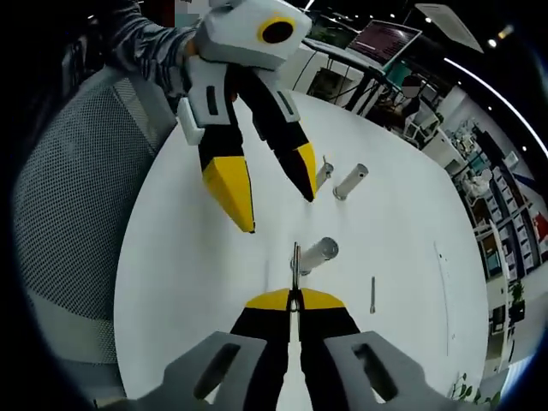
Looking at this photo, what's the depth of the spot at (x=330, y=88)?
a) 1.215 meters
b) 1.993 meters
b
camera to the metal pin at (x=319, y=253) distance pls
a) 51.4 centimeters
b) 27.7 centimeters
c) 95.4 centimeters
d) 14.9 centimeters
d
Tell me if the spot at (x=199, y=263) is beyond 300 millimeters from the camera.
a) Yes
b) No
b
